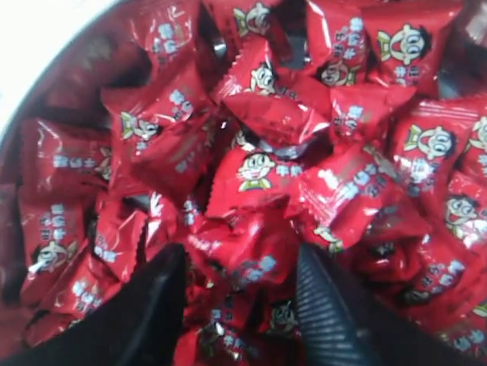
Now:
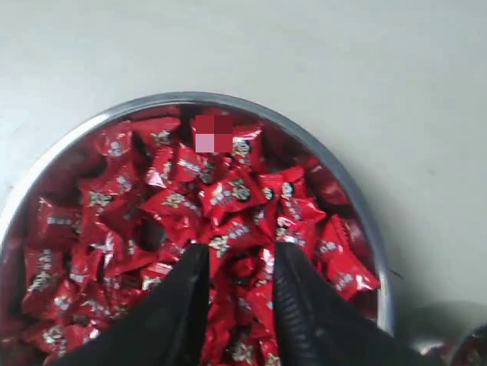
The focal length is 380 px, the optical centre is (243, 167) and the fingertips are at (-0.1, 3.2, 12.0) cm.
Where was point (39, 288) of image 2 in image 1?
[47, 268]
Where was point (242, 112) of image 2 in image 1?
out of view
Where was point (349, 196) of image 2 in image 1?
out of view
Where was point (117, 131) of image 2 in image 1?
[171, 3]
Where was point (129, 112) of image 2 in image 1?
out of view
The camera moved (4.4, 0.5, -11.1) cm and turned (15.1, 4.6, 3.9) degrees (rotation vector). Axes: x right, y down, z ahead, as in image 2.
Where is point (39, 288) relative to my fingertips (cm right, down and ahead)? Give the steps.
In image 1: (47, 268)
Lens distortion: small
Without the rotation = (47, 268) rotated by (-15.1, -4.6, -3.9) degrees = (-9, 412)
Disparity in y = 412 - 288 = 124 px
Pixels from centre = 412 - 167 = 245 px
Depth = (focal length × move down - pixels from centre × move ahead) / disparity = (380 × 0.5 - 245 × (-11.1)) / 124 = (190 - (-2719.5)) / 124 = 2909.5 / 124 = 23.5 cm
Right of the camera ≈ -12.5 cm
Down from the camera ≈ 7.3 cm
From the fingertips = (right, down, depth) - fingertips = (-12.5, 7.3, 23.5) - (-0.1, 3.2, 12.0) = (-12.4, 4.1, 11.5) cm
Would the fingertips close on that exact spot? no
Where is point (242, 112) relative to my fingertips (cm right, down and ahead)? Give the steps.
In image 1: out of view, so can't triangulate
Estimated depth ≈ 24.2 cm
Right of the camera = (x - centre x) × depth / focal length = (242 - 243) × 24.2 / 380 = -0.1 cm
Down from the camera = (y - centre y) × depth / focal length = (112 - 167) × 24.2 / 380 = -3.5 cm
From the fingertips = (right, down, depth) - fingertips = (-0.1, -3.5, 24.2) - (-0.1, 3.2, 12.0) = (0.0, -6.7, 12.2) cm
Would the fingertips close on that exact spot? no
